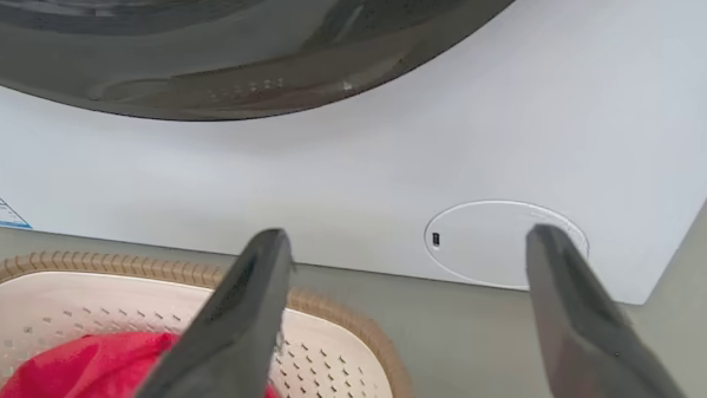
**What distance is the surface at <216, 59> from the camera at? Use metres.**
0.292 metres

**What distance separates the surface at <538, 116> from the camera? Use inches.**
12.7 inches

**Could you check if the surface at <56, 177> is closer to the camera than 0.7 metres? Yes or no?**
yes

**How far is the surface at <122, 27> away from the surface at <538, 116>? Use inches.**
8.8 inches

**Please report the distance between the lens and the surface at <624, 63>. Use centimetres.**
28.2 centimetres

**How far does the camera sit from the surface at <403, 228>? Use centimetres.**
44.1 centimetres

